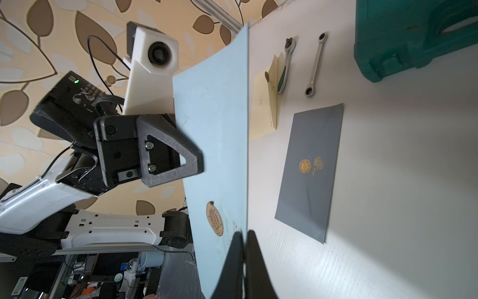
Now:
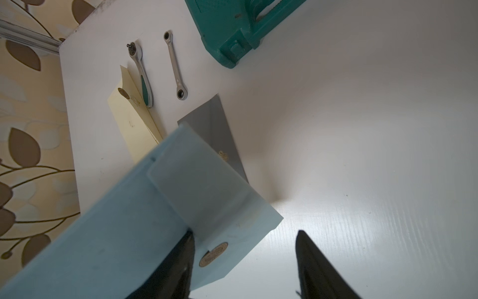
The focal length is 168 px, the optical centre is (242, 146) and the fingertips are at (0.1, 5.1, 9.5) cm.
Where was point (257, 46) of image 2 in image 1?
[424, 66]
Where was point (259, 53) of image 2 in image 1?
[417, 73]
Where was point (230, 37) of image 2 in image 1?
[388, 49]
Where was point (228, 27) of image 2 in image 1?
[392, 38]
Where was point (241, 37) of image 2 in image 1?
[403, 52]
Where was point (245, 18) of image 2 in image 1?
[421, 31]
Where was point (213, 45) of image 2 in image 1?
[364, 54]
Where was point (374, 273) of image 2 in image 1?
out of view
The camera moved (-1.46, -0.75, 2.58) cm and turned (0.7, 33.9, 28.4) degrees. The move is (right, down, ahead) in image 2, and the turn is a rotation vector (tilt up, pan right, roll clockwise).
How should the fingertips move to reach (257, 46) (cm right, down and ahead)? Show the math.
In image 1: (424, 66)
Lens distortion: small, but non-square pixels can throw off triangulation
Depth ≈ 27.0 cm
Right of the camera ≈ 2.4 cm
Down from the camera ≈ -15.0 cm
From the fingertips = (right, down, depth) − fingertips = (2.4, -15.0, 27.0) − (0.1, 5.1, 9.5) = (2.3, -20.1, 17.5) cm
Between the fingers? no
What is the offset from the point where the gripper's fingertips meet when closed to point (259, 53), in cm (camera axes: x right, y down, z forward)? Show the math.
In image 1: (417, 73)
Lens distortion: small, but non-square pixels can throw off triangulation
Depth ≈ 27.6 cm
Right of the camera ≈ 2.7 cm
Down from the camera ≈ -14.3 cm
From the fingertips = (right, down, depth) − fingertips = (2.7, -14.3, 27.6) − (0.1, 5.1, 9.5) = (2.6, -19.4, 18.1) cm
Between the fingers? no
